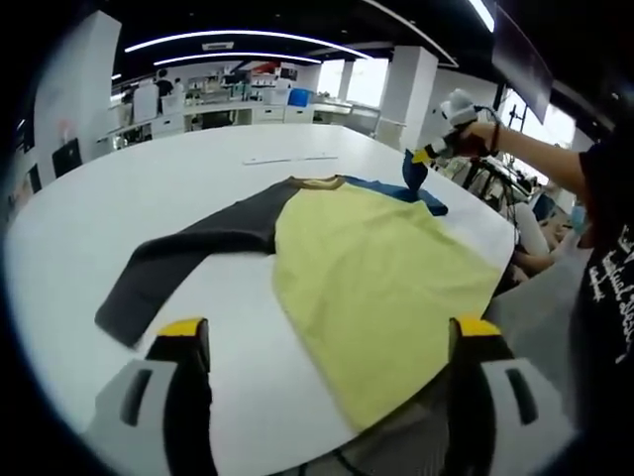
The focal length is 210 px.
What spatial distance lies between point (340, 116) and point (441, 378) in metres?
3.617

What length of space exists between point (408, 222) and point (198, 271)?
0.370 metres

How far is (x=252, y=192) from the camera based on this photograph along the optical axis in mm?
390

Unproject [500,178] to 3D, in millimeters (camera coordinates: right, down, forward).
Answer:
(738, -231, 631)

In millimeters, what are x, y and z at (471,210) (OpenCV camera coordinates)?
(443, -67, 527)

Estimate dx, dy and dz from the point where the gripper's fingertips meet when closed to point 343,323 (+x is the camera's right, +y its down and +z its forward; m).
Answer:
(0.020, 0.046, 0.081)

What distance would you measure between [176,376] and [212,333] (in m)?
0.144

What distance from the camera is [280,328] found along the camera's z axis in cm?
19.1

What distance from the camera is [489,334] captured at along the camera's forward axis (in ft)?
0.228

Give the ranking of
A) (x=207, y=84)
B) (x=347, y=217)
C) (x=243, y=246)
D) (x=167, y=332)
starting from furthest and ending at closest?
(x=207, y=84)
(x=347, y=217)
(x=243, y=246)
(x=167, y=332)

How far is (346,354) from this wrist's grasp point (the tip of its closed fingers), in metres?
0.089

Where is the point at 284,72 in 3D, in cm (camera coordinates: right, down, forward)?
(-105.5, -402.0, 405.4)

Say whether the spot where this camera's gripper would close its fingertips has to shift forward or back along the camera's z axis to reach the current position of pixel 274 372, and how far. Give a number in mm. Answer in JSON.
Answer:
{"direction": "forward", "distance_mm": 29}

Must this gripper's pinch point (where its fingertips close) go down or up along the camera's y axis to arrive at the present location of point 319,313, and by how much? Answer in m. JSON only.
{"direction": "down", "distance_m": 0.036}

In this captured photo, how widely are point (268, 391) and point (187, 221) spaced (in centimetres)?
28.3

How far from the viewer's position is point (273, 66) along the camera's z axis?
5.191 m

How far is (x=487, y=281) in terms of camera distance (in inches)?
11.21

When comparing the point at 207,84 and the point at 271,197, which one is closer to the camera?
the point at 271,197

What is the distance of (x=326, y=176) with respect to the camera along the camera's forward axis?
0.512 metres

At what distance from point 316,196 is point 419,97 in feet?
15.398

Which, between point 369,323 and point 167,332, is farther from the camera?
point 369,323

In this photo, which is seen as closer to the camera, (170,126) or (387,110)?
(170,126)

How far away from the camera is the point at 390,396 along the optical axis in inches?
5.65

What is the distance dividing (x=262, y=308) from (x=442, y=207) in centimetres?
46.3

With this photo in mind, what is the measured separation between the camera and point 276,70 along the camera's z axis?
529.8 cm

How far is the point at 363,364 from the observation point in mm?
170

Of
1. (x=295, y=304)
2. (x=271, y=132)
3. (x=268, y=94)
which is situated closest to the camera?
(x=295, y=304)
